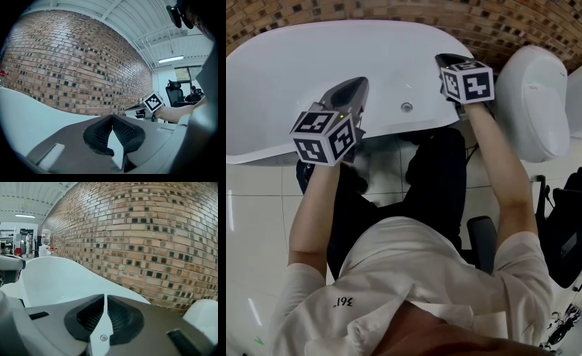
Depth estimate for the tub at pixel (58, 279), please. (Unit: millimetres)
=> Around 723 millimeters
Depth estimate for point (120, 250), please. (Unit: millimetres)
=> Around 546 millimeters
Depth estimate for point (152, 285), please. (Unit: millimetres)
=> Around 472 millimeters
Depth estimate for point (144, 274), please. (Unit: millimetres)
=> Around 493 millimeters
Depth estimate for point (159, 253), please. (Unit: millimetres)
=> Around 406 millimeters
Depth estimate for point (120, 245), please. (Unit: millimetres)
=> Around 536 millimeters
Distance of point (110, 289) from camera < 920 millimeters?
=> Yes
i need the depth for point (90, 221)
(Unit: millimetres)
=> Around 622 millimeters
